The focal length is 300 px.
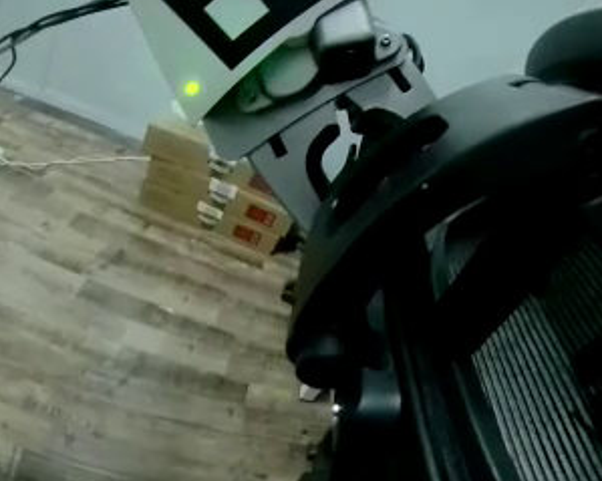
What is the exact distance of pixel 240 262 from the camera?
151.4 centimetres

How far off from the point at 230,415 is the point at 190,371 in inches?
7.86

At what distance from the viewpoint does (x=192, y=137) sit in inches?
55.02

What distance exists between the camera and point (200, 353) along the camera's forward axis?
107.0 centimetres

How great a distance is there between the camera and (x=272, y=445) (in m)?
0.861

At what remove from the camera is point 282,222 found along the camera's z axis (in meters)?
1.545

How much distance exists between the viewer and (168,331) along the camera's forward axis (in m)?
1.098

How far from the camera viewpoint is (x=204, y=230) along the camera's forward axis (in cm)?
158.3

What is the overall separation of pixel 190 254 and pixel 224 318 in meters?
0.361

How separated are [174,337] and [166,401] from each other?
237 millimetres

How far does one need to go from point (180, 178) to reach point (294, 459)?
4.027ft

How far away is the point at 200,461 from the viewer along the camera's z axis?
774 millimetres

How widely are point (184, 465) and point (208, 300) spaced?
625mm

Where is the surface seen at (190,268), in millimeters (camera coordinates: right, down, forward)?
(-463, 101, 1367)

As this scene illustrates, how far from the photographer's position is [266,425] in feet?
3.007

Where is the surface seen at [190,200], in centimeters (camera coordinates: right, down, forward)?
(-50.1, -18.9, 151.6)

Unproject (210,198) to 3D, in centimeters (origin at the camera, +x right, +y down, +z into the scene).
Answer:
(-40.6, -19.3, 150.7)
